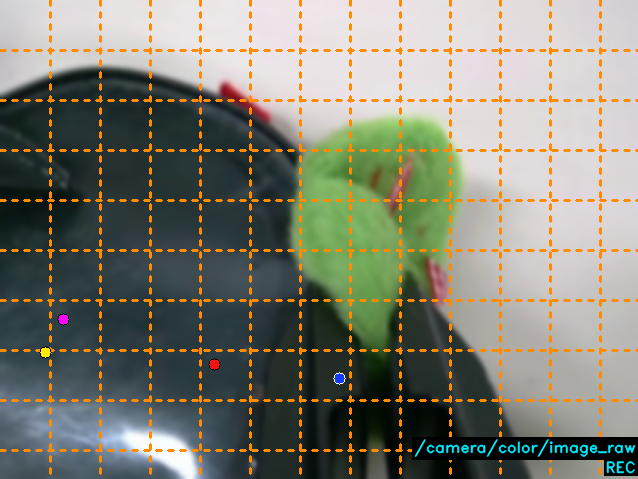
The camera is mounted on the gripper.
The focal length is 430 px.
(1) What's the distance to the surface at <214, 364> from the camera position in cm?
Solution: 11.1cm
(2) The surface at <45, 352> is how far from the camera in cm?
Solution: 11.5cm
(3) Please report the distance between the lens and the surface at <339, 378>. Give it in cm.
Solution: 6.1cm
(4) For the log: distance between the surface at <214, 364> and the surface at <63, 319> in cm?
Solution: 4.6cm
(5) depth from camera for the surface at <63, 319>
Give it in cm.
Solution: 11.8cm
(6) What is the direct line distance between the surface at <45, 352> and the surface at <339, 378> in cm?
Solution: 9.4cm
